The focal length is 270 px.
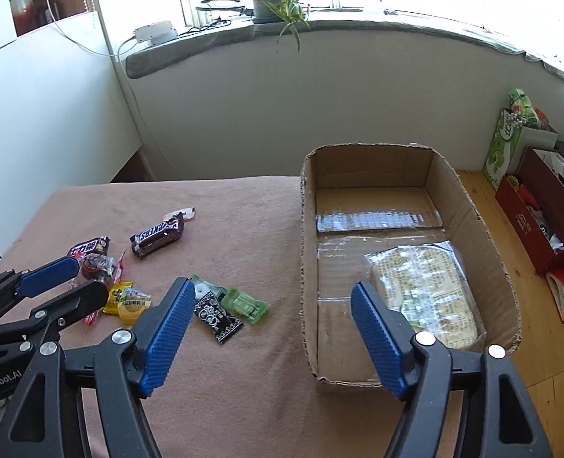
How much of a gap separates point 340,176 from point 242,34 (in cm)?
49.1

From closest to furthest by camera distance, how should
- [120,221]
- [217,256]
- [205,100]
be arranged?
[217,256] < [120,221] < [205,100]

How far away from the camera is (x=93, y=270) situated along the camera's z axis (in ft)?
0.877

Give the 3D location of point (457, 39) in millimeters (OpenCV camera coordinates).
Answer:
(459, -470, 454)

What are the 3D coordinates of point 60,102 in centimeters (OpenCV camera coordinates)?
(-55.8, -31.2, 45.3)

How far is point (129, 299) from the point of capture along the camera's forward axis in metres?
0.250

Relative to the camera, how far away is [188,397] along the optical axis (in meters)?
0.191

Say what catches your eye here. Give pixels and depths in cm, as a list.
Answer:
- pink-brown cloth [224, 375]: 20.5 cm
- cardboard box [497, 261]: 17.8 cm

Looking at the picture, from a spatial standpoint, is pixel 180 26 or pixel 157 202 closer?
pixel 157 202

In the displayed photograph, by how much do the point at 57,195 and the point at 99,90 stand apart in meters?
0.357

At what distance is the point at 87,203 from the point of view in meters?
0.407

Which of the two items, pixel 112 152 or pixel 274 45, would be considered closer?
pixel 274 45

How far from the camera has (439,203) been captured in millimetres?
289

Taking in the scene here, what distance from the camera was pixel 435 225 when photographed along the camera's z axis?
282 mm

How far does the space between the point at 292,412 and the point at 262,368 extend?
0.154ft

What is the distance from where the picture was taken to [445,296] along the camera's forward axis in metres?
0.182

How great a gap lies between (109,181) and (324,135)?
657 mm

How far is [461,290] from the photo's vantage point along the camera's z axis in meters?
0.178
